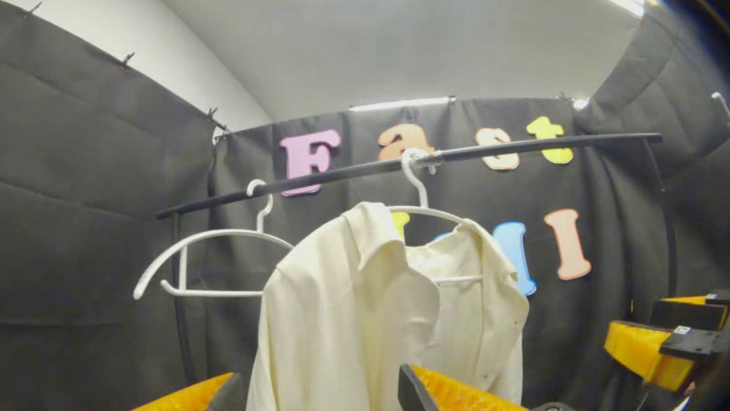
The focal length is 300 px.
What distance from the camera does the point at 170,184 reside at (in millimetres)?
1013

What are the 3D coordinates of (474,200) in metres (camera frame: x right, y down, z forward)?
(0.420, -0.025, 1.080)

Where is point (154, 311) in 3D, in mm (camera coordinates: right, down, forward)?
(-690, 397, 745)

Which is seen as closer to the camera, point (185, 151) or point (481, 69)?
point (185, 151)

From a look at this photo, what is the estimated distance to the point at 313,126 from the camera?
1382 millimetres

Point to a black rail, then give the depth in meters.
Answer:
(511, 147), 0.424 meters

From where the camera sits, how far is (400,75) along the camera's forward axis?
2629 millimetres

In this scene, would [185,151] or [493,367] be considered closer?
[493,367]

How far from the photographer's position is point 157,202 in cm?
91.2

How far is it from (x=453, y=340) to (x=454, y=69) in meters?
2.78

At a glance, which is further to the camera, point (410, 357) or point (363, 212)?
point (363, 212)

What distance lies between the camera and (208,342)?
0.96 m

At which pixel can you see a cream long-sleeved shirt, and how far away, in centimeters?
(335, 305), 27.1 centimeters

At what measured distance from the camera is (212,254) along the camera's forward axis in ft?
3.62

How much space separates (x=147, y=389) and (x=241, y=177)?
1089 mm

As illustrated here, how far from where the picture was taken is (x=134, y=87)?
2.967 ft

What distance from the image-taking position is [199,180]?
122.0cm

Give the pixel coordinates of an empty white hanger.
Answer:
(205, 259)

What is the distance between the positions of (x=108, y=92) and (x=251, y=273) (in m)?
1.03

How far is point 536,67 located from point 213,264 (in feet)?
10.15
